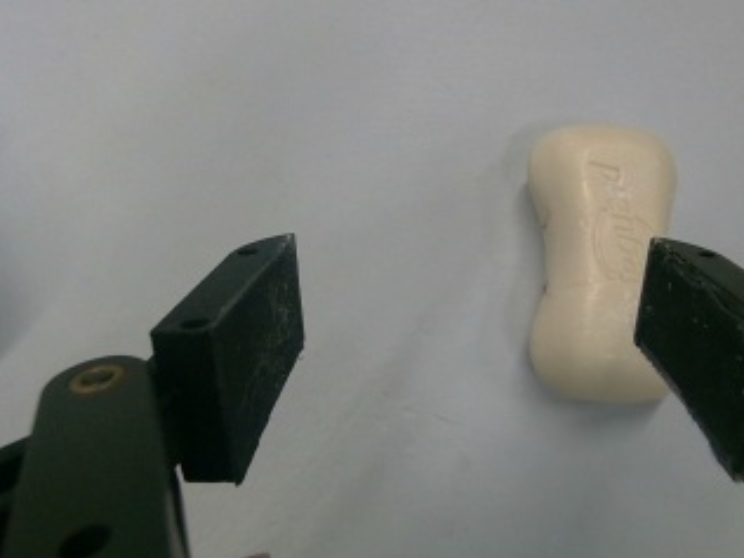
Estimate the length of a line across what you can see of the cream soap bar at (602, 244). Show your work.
Physical span ~ 9.0 cm
Endpoints: (602, 125), (602, 401)
Apparent span = 401 - 125 = 276 px
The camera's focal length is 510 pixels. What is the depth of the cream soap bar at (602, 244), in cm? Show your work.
Distance = focal length * physical span / apparent span = 510 * 9.0 / 276 = 16.6 cm
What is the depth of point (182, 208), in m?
0.186
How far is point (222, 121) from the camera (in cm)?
19.5
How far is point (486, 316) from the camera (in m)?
0.184
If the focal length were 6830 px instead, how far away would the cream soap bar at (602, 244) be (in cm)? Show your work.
Distance = focal length * physical span / apparent span = 6830 * 9.0 / 276 = 222.7 cm
